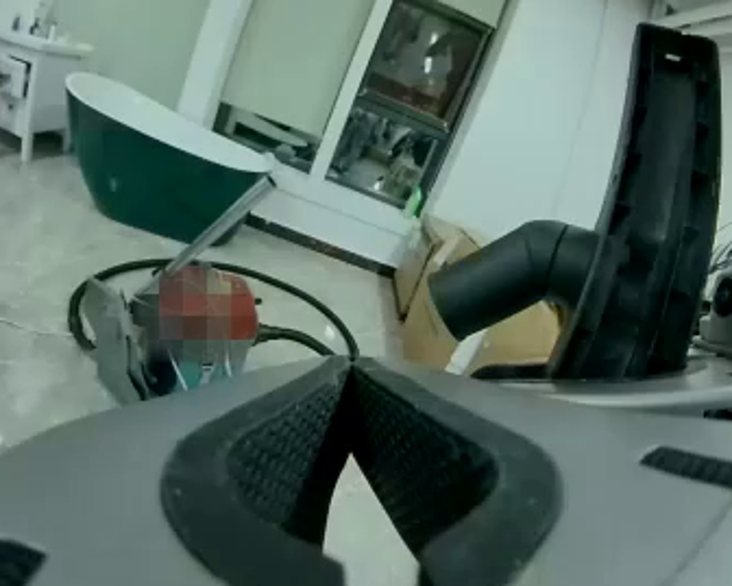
I'd like to know which is nearer the camera: the green bathtub located at (160, 153) or the metal wand located at (218, 223). Answer in a sentence. That would be the metal wand.
I'd like to know which is nearer the camera: the point at (81, 299) or the point at (598, 160). Answer in a sentence. That would be the point at (81, 299).
I'd like to know which is nearer the camera: the point at (493, 225) or the point at (99, 175). Answer in a sentence. That would be the point at (99, 175).
